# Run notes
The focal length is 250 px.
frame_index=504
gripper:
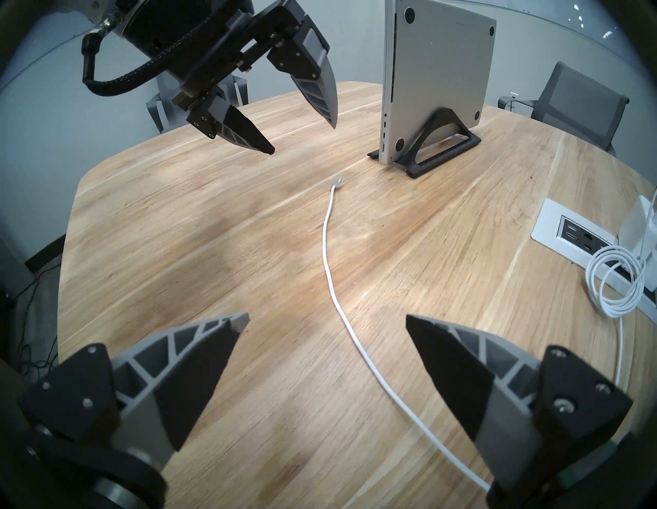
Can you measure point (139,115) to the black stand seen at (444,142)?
1813 mm.
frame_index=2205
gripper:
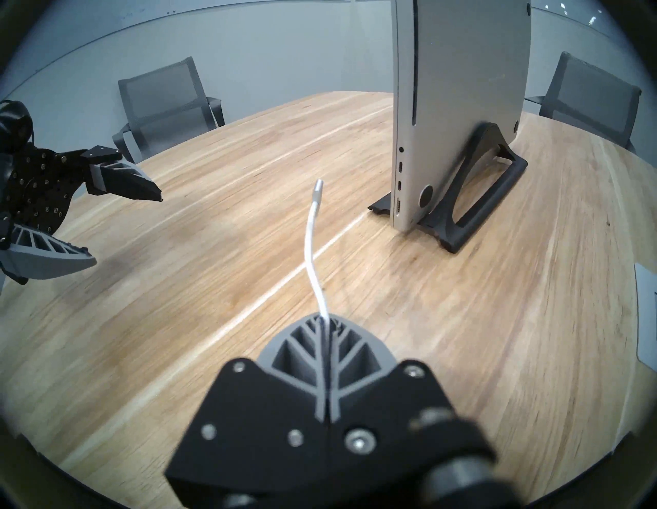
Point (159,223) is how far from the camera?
292 mm.
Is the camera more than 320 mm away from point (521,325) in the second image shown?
No.
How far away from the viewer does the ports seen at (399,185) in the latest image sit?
183 mm.
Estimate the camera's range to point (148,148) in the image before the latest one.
523 mm.
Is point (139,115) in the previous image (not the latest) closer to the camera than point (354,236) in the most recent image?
No.
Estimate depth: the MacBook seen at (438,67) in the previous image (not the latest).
321 mm.
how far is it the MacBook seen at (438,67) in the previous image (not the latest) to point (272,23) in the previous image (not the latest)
296 mm.
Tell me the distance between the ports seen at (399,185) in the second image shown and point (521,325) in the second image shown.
130 mm.
